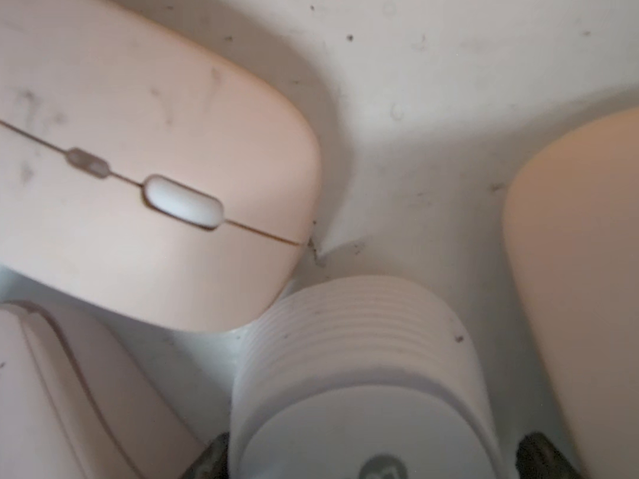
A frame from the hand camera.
### The surface at (121, 252) is how far from the camera? (Unit: mm) A rough figure will do. Don't use digits.
eighty-eight millimetres

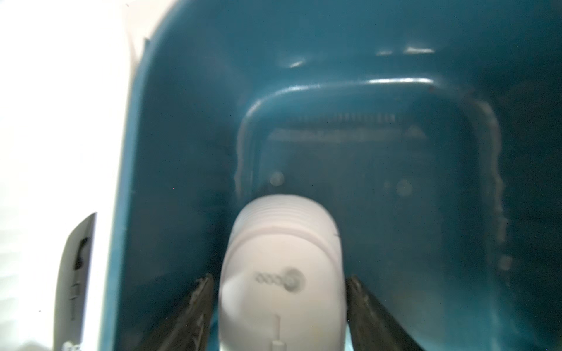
### The surface at (386, 54) is how far from the camera? (Unit: mm) A rough figure will do. Don't use digits.
ninety-seven millimetres

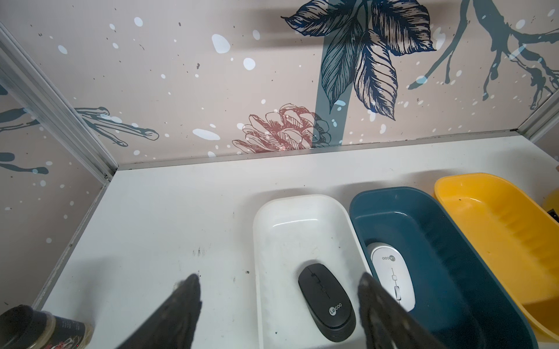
### The surface at (315, 131) is how far from the camera? (Unit: mm) A rough figure will do. Don't use digits.
five hundred thirty-three millimetres

